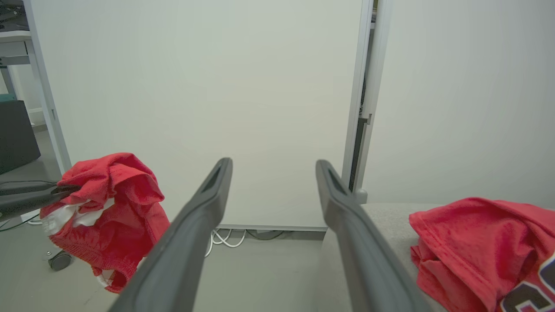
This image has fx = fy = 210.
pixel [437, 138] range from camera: 65.9 cm.
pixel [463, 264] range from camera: 21.0 cm.
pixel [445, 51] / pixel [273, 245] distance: 83.3 cm.
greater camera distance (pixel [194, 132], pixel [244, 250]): Pixel [244, 250].
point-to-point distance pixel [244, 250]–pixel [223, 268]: 9.9 cm.
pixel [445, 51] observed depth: 57.1 cm.
